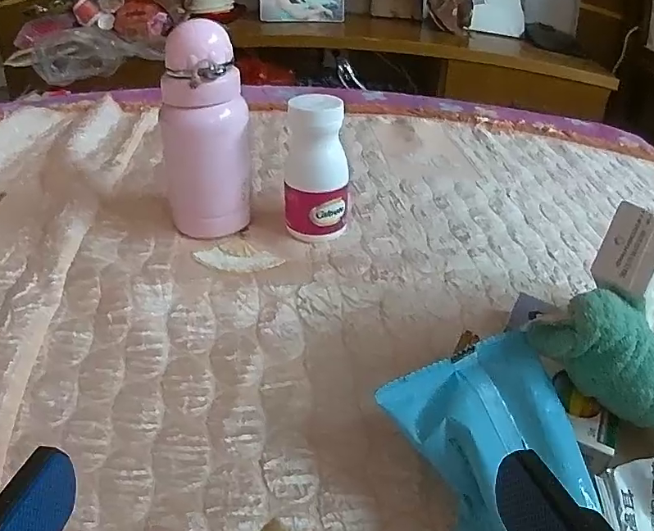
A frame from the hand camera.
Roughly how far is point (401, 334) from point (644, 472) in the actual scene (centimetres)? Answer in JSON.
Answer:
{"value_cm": 16.8}
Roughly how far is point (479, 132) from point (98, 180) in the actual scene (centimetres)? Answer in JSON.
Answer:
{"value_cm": 44.3}
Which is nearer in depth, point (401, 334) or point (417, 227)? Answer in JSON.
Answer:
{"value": "point (401, 334)"}
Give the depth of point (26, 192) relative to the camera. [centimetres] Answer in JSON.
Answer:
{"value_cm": 44.5}
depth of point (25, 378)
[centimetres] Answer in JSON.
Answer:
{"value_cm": 26.2}
